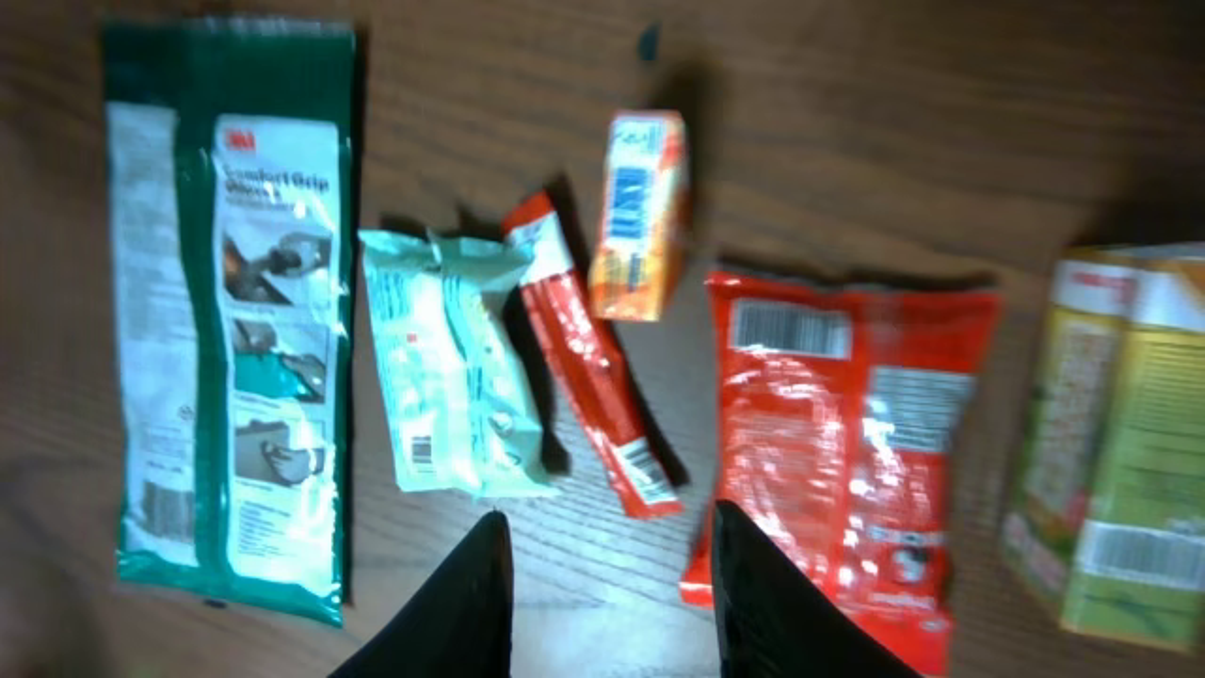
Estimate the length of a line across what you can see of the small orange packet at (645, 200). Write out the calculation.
Actual size: about 7.4 cm
Opposite edges: (628, 319), (658, 111)
Size in pixels = sqrt((658 - 628)^2 + (319 - 111)^2) = 210 px
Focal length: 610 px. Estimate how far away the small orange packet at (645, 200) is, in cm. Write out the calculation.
Depth = focal length * actual size / size in pixels = 610 * 7.4 / 210 = 21.5 cm
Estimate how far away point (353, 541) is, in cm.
32.8
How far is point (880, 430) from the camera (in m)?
0.231
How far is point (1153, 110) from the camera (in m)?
0.226
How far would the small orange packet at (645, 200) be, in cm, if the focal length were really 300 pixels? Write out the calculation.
Depth = focal length * actual size / size in pixels = 300 * 7.4 / 210 = 10.6 cm
